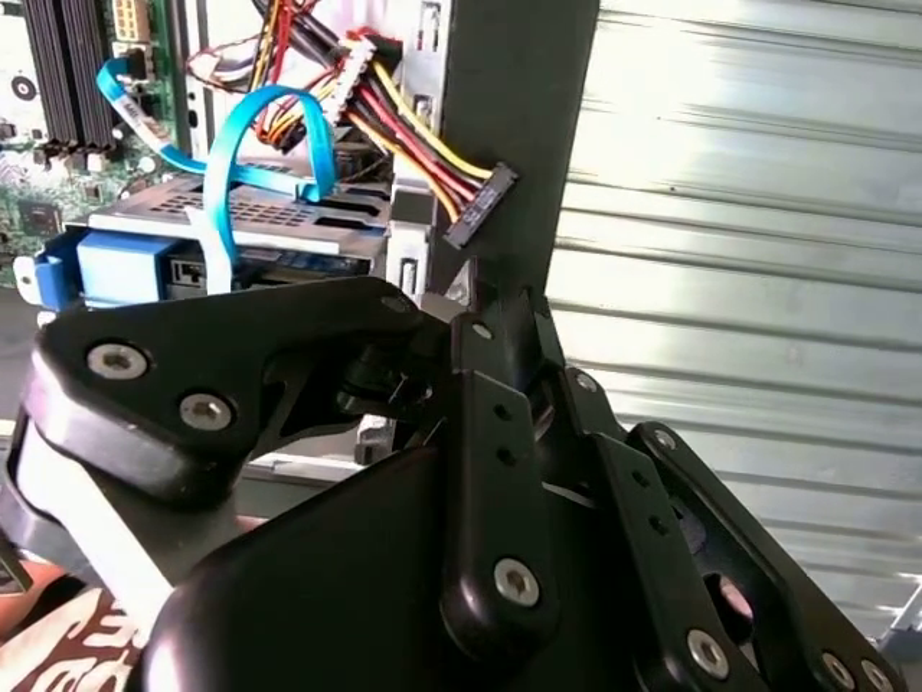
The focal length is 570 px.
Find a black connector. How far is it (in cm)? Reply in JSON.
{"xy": [458, 234], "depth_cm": 15.0}
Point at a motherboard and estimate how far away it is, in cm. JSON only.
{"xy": [68, 157], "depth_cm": 30.0}
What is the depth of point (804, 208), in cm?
32.7
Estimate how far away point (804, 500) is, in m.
0.427
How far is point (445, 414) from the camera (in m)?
0.096
